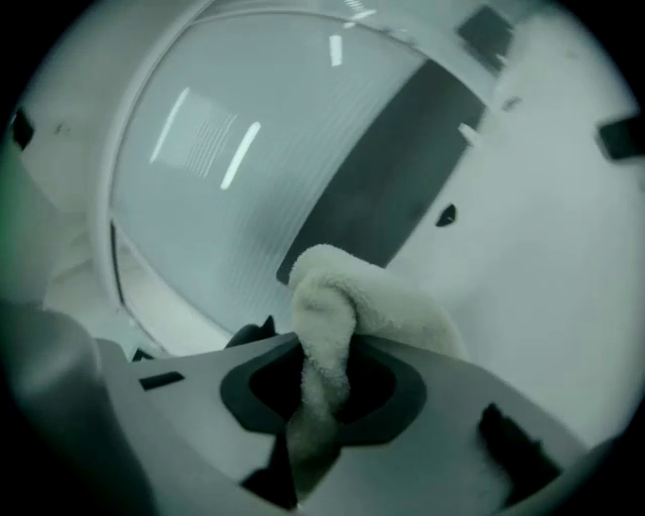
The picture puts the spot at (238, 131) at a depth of 35.0 centimeters.
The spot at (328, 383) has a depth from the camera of 8.0 centimeters.
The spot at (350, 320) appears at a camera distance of 8.8 centimeters.
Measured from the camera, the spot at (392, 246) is 37.9 centimeters away.
